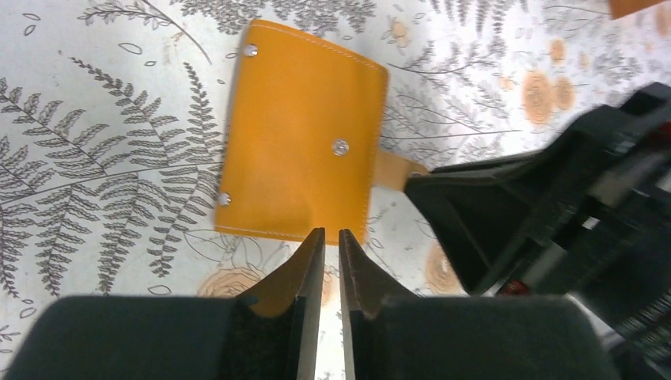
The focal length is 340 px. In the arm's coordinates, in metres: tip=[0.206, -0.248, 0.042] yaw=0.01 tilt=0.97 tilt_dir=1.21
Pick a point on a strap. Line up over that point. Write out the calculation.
Strap: at (395, 168)
Going straight down, the gripper lands at: (296, 228)
Gap right in the image ≈ 0.066 m
Gap up in the image ≈ 0.036 m
Image right, in the arm's axes = (cos(yaw), sin(yaw)) = (cos(0.01), sin(0.01)) = (1.000, 0.010)
Image up, in the arm's axes = (-sin(yaw), cos(yaw)) = (-0.010, 1.000)
Move = gap right × image right + gap up × image up = 0.066 × (1.000, 0.010) + 0.036 × (-0.010, 1.000) = (0.066, 0.037) m
New position = tip + move = (0.206, -0.248) + (0.066, 0.037) = (0.272, -0.211) m
Distance to move = √(0.066² + 0.037²) = 0.076 m
Lined up already (within 0.02 m)? 0.076 ≥ 0.02, so no
